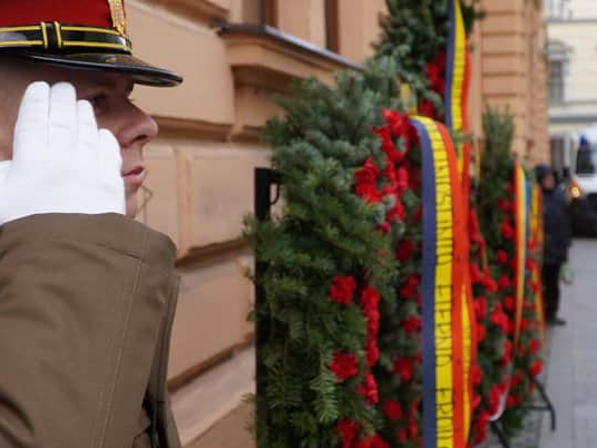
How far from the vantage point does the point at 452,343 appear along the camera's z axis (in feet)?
10.6

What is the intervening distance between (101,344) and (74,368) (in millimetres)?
45

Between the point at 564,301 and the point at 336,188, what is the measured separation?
1092 centimetres

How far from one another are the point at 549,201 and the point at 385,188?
734 cm

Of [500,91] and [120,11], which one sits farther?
[500,91]

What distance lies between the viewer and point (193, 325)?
305 cm

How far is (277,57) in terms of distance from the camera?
3586mm

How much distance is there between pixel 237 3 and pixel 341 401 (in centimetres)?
164

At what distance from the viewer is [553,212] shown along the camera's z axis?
9.86 meters

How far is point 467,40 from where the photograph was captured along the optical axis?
4251mm

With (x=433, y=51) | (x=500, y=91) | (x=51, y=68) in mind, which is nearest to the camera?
(x=51, y=68)

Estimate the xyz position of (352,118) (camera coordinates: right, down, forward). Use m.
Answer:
(0.16, -0.32, 2.91)

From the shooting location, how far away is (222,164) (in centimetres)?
330

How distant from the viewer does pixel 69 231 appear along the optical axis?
1.12 m

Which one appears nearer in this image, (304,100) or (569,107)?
(304,100)

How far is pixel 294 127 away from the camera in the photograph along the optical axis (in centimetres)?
300

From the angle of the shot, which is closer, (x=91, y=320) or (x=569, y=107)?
(x=91, y=320)

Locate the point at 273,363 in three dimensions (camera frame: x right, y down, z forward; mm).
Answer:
(-73, 407, 2828)

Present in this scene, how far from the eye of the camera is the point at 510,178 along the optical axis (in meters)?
5.33

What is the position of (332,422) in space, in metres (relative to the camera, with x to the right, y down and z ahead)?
(0.10, 0.57, 2.78)

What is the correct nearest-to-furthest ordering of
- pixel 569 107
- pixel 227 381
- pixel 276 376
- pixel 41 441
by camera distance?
pixel 41 441 < pixel 276 376 < pixel 227 381 < pixel 569 107

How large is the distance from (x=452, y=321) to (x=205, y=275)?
2.74 feet

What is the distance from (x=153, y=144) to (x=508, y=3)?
13495 millimetres
